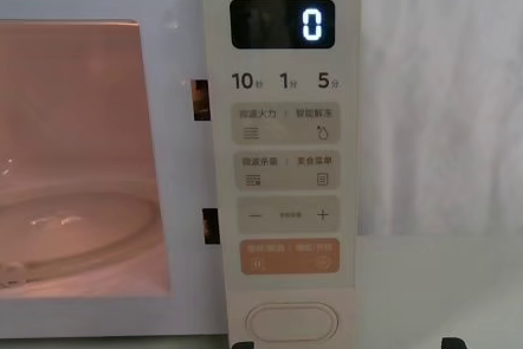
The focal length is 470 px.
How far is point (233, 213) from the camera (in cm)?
26.7
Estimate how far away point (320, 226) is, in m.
0.272
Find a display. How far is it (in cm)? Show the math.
Position in the image: (264, 24)
Endpoints: (231, 23), (334, 23)
Apparent size = 334 − 231 = 103 px
True size ≈ 5.2 cm
Depth = focal length × true size ÷ apparent size = 470 × 5.2 ÷ 103 = 23.7 cm
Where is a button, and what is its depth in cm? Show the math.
Position in the image: (272, 321)
Endpoints: (246, 322), (337, 322)
Apparent size = 337 − 246 = 91 px
True size ≈ 5.7 cm
Depth = focal length × true size ÷ apparent size = 470 × 5.7 ÷ 91 = 29.4 cm
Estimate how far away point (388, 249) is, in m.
0.489
